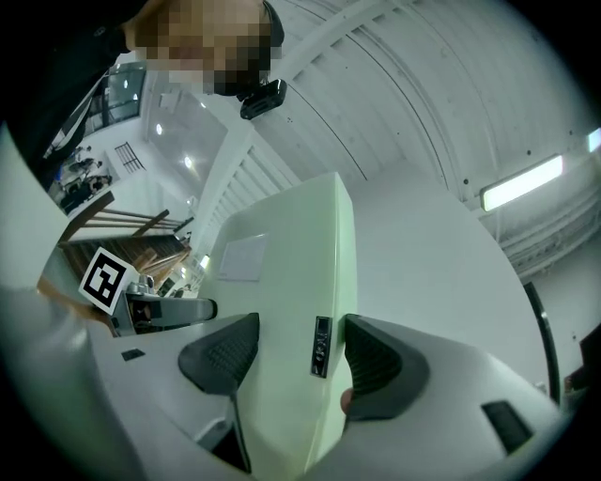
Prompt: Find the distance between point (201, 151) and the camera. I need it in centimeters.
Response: approximately 204.8 cm

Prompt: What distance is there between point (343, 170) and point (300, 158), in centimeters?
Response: approximately 48.2 cm

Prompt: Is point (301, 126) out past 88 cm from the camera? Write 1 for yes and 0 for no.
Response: 1

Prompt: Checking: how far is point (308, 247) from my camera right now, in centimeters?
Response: approximately 11.5 cm

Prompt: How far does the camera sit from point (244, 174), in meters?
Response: approximately 1.766 m

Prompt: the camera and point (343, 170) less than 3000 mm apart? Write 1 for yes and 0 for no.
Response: 1

